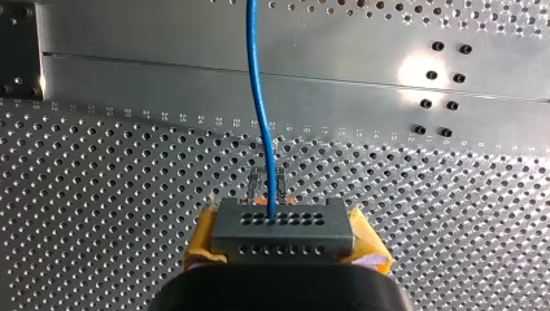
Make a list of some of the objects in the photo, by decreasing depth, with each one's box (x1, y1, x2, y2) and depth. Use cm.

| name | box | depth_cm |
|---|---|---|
| black bolt | [453, 74, 466, 83] | 42.1 |
| black bolt | [0, 84, 13, 95] | 41.6 |
| black metal plate | [0, 3, 43, 100] | 41.3 |
| black bolt | [432, 41, 445, 52] | 41.0 |
| black bolt | [14, 6, 34, 18] | 39.5 |

